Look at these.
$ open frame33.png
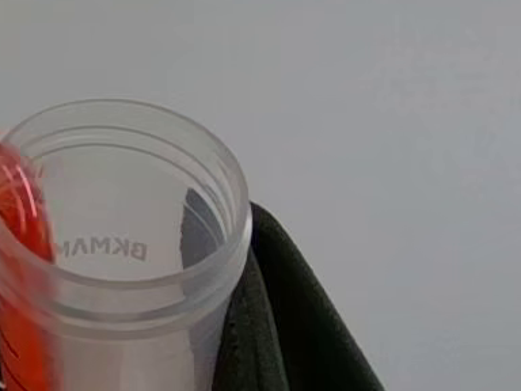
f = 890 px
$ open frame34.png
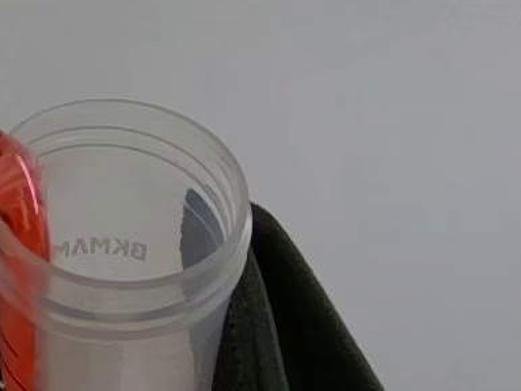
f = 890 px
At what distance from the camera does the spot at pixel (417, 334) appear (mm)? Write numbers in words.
three hundred eighty-five millimetres
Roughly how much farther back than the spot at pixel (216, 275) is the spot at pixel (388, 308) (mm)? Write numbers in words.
two hundred forty millimetres
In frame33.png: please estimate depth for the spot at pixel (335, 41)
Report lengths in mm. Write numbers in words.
four hundred twenty-four millimetres
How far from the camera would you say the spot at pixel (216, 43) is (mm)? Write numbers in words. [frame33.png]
four hundred fourteen millimetres
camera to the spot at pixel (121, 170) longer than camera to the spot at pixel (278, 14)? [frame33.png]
no
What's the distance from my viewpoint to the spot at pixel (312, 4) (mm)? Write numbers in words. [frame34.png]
four hundred thirty-five millimetres
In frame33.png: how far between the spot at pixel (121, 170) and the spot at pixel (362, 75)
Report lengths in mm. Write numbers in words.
two hundred sixty-five millimetres
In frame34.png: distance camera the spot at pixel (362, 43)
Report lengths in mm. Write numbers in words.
four hundred thirty-two millimetres
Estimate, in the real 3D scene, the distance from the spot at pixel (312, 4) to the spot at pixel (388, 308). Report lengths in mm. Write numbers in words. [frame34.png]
one hundred forty-six millimetres
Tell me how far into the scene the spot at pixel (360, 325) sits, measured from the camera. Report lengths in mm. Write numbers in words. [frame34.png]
three hundred eighty-one millimetres
